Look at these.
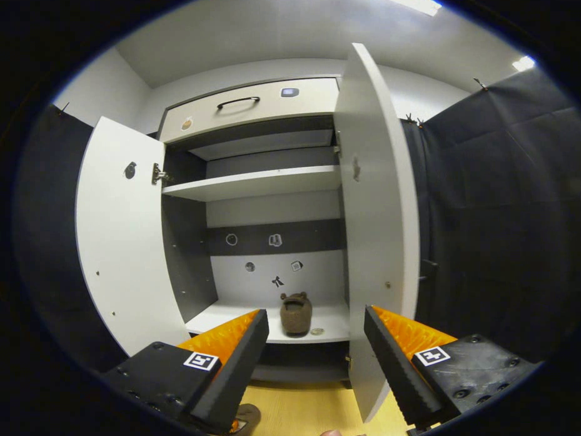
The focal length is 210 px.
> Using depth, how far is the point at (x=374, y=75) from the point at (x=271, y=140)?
~49.5 cm
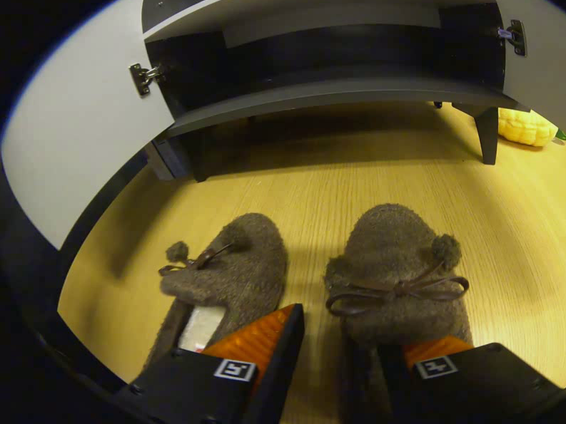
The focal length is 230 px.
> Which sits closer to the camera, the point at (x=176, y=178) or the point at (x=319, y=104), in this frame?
the point at (x=319, y=104)
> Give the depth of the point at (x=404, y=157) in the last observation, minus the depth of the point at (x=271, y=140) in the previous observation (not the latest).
-32.2 cm
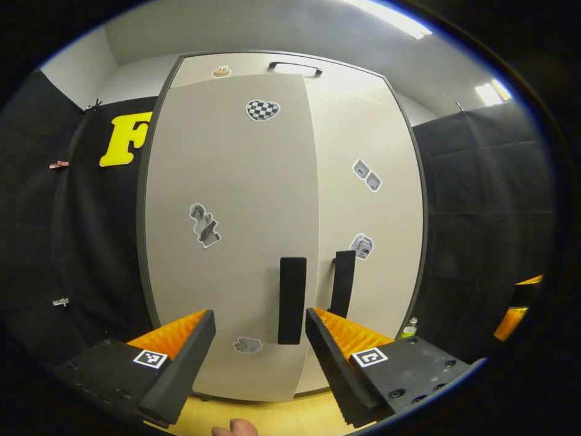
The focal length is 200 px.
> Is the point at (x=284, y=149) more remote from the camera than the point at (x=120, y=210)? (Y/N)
N
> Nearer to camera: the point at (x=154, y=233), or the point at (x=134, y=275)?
the point at (x=154, y=233)
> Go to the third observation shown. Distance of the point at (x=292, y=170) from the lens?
~23.2 cm
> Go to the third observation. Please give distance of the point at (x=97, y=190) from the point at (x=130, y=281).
~49.4 cm
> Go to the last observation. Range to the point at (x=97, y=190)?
~53.0 cm
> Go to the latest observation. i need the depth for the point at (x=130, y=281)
~58.8 cm
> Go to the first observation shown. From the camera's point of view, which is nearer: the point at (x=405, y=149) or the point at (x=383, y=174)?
the point at (x=405, y=149)
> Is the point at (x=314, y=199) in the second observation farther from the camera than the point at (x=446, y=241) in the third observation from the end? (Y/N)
N
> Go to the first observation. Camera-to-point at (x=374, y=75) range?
~15.5 cm
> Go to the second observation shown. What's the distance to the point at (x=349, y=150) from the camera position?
~34.1 cm
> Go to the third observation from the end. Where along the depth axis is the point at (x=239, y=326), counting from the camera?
~11.2 cm
